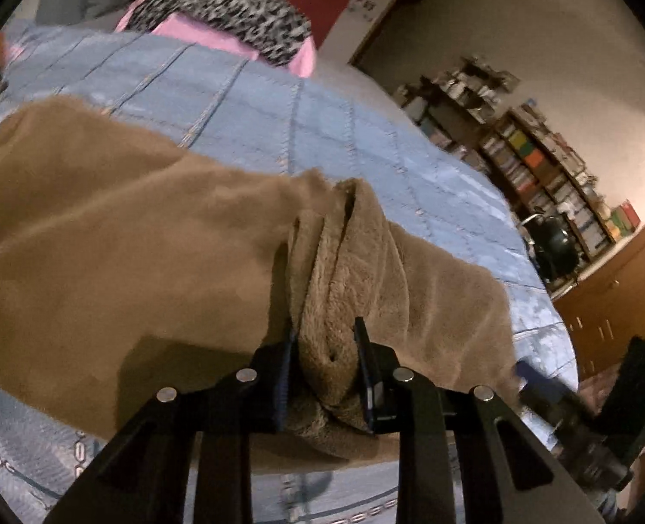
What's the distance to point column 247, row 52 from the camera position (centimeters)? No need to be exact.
66 centimeters

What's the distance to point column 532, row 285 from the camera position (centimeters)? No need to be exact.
61 centimeters

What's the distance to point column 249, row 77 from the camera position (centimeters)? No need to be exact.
41 centimeters

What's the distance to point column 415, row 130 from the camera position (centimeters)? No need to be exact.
166 centimeters

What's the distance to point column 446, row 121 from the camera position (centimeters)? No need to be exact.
285 centimeters

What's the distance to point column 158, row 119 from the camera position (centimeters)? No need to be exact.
26 centimeters

